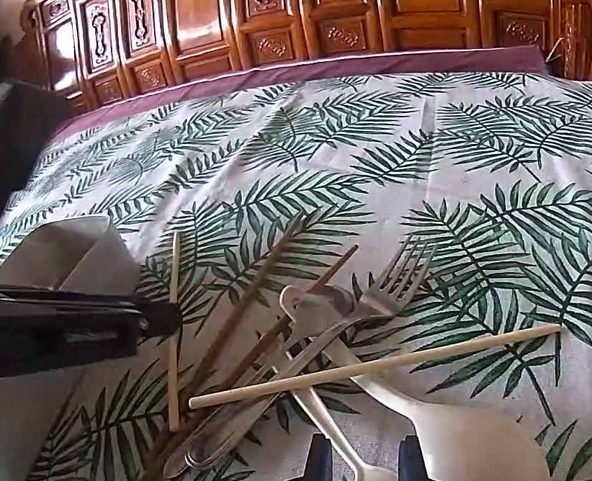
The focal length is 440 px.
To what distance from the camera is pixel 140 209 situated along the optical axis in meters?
0.427

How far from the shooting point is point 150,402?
0.756 ft

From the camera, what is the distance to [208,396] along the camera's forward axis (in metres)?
0.203

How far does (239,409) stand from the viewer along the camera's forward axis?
0.210 m

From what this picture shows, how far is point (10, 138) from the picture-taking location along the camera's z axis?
0.127m

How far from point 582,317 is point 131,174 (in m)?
0.490

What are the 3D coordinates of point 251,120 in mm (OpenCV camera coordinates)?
(-58, -152, 545)

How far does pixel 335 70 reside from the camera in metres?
1.047

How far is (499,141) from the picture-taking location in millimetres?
371

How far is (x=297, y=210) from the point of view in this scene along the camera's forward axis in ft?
1.131

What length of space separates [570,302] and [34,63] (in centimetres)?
215.6

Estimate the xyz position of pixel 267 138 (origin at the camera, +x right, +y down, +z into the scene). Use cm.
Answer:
(-3.3, -11.2, 47.9)

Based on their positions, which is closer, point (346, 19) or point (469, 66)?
point (469, 66)

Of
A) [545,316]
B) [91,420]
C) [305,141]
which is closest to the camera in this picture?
[545,316]

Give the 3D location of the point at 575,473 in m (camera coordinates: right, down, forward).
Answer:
(0.116, 0.093, 0.138)

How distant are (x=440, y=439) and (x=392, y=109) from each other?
15.41 inches

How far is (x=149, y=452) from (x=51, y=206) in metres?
0.451

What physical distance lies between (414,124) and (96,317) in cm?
36.6

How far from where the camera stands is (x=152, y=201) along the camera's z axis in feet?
1.399

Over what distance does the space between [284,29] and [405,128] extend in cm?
96.8

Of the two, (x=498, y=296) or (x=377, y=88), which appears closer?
(x=498, y=296)

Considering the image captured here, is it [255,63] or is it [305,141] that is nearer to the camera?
[305,141]

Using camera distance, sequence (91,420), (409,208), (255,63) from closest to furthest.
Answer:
(91,420)
(409,208)
(255,63)
